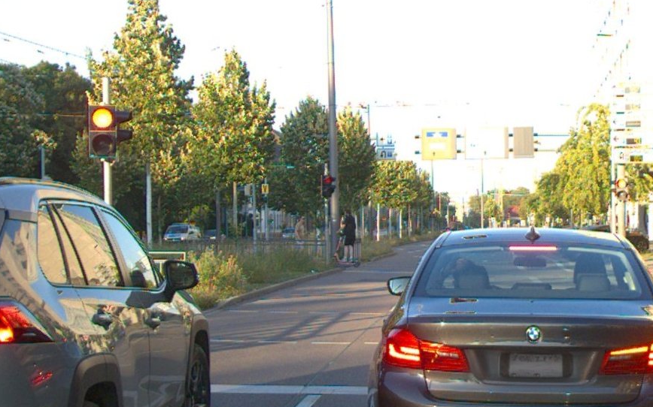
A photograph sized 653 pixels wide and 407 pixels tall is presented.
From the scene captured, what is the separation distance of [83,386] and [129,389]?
0.87 meters

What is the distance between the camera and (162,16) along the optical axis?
2867 centimetres

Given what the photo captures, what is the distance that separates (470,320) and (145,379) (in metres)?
1.69

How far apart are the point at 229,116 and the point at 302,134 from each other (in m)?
17.1

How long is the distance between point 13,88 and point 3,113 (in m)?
1.76

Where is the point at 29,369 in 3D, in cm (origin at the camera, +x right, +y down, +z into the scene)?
(-110, 59, 463)

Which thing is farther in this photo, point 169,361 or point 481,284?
point 169,361

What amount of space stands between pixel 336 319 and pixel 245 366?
616 cm

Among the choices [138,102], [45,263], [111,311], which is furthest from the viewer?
[138,102]

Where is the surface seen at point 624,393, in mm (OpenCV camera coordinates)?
(1483, 901, 5927)

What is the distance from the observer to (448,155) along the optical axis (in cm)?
7643

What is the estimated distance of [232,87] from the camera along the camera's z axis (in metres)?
36.5

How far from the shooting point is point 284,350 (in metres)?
14.5

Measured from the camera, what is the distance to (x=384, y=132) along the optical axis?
77.0 metres

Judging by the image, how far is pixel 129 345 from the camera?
601 cm

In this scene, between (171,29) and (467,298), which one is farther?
(171,29)

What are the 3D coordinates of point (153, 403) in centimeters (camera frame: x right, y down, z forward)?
(-91, 101, 654)

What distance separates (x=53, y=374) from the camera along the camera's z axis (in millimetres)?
4774

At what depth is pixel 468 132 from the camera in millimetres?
76212

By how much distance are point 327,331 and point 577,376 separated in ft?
36.6

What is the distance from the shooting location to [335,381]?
38.3ft

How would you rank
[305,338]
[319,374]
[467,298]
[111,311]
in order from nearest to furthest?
[111,311]
[467,298]
[319,374]
[305,338]

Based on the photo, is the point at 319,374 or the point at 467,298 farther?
the point at 319,374
